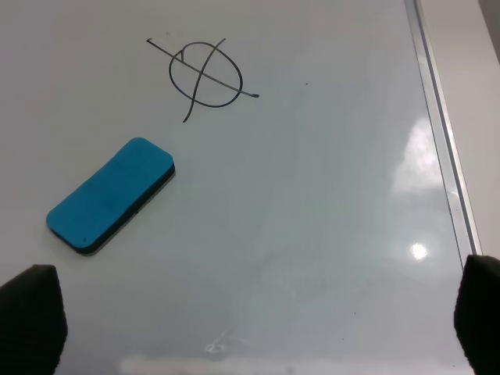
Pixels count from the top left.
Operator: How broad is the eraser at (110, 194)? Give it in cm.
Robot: 5.1
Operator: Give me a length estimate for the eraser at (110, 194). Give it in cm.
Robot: 11.4
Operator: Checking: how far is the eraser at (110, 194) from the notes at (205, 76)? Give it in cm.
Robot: 17.1
